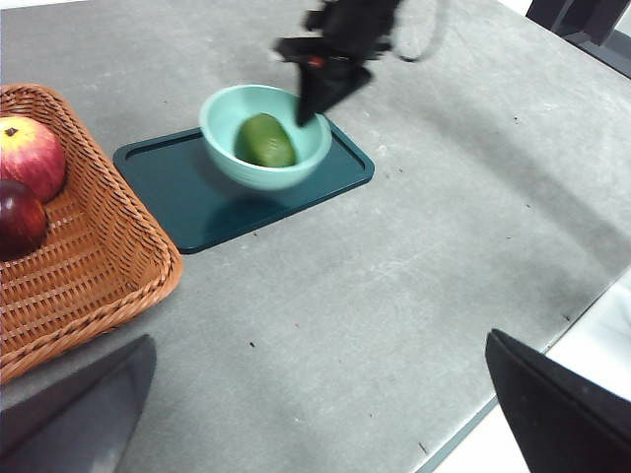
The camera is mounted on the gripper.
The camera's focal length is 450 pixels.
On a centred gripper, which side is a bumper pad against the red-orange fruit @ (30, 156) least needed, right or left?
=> Right.
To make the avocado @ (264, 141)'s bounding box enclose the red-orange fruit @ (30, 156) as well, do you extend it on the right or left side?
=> Left.
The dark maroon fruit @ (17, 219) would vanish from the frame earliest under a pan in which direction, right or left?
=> Right.
